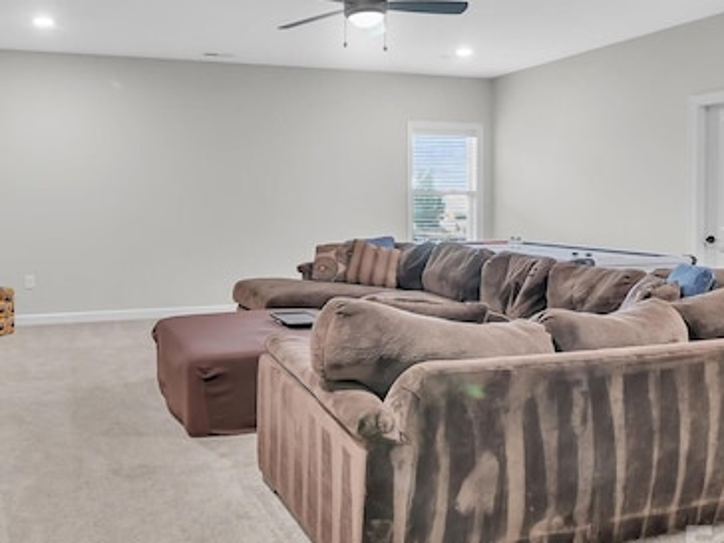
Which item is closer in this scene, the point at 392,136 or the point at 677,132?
the point at 677,132

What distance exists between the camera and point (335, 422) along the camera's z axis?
1.98m

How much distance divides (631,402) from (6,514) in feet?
7.18

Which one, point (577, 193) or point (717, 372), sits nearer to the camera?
point (717, 372)

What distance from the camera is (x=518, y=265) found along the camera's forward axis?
4.26 meters

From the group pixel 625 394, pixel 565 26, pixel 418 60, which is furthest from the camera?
pixel 418 60

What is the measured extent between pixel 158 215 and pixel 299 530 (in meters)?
4.34

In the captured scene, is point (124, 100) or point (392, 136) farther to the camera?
point (392, 136)

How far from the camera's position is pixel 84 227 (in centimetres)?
576

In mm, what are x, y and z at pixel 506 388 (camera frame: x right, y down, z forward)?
(396, 328, 1991)

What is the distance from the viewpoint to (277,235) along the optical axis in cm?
666

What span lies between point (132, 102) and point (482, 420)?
16.5 feet

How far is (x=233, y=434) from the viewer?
322 centimetres

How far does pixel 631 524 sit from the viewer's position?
234cm

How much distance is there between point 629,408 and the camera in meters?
2.20

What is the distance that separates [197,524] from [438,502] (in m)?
0.93

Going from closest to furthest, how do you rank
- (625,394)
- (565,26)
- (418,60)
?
(625,394), (565,26), (418,60)

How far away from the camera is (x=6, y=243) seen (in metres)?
5.48

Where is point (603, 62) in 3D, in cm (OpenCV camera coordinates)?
(212, -189, 614)

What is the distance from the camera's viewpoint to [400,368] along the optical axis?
77.8 inches

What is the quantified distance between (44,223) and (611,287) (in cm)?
467

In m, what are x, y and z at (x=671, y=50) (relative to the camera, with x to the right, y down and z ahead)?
(2.42, -1.78, 5.54)

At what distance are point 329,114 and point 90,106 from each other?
8.00 feet
